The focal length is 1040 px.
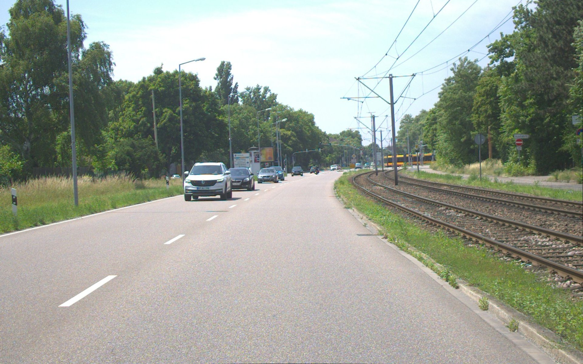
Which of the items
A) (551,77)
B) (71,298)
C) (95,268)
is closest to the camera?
(71,298)

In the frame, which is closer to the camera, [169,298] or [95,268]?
[169,298]

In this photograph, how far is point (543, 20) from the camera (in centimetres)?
6732

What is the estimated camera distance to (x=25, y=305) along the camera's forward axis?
11149 millimetres

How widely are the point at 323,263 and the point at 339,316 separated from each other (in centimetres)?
521

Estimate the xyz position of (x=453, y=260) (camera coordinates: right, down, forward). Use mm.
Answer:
(2395, 1199, 15224)

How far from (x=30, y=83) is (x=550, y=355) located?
216 feet

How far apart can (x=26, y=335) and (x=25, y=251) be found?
386 inches

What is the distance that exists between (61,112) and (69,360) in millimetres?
72054

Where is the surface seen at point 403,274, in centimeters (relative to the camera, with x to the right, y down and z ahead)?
(154, 130, 1410)

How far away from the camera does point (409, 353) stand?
8304 millimetres

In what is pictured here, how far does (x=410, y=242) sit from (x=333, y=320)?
28.8 feet

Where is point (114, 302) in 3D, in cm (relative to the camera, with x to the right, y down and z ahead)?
(-192, 135, 1141)

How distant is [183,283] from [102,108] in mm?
58278

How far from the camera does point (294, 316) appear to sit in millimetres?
10224

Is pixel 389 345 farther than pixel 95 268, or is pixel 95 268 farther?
pixel 95 268

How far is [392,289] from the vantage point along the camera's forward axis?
12.4 m

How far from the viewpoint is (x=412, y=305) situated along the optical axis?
1099cm

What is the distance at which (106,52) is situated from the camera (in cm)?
7038

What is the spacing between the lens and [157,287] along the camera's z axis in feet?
41.9

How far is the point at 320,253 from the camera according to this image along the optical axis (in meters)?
17.6

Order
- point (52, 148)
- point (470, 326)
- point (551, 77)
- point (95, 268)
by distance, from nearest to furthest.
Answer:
1. point (470, 326)
2. point (95, 268)
3. point (551, 77)
4. point (52, 148)

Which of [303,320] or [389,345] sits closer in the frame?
[389,345]
